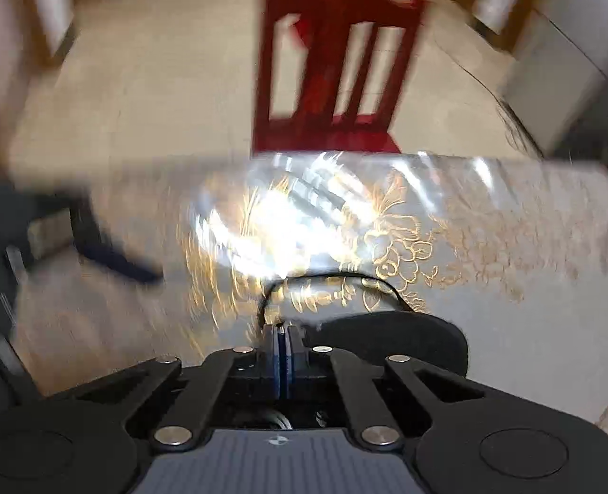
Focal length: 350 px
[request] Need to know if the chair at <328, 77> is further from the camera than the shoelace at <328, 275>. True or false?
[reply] true
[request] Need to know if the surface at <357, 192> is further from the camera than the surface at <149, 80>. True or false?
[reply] false
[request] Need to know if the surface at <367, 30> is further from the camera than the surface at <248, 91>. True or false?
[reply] false
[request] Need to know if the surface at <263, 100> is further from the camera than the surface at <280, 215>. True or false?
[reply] true
